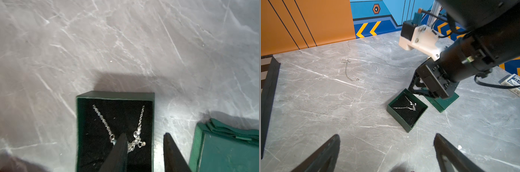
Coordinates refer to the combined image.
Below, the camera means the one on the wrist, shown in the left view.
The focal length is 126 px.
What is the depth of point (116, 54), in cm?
16.1
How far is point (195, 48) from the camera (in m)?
0.153
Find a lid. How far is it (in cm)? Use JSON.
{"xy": [241, 157], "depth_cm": 13.1}
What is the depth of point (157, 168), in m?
0.157
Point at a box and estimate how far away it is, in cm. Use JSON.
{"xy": [115, 95], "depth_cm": 14.8}
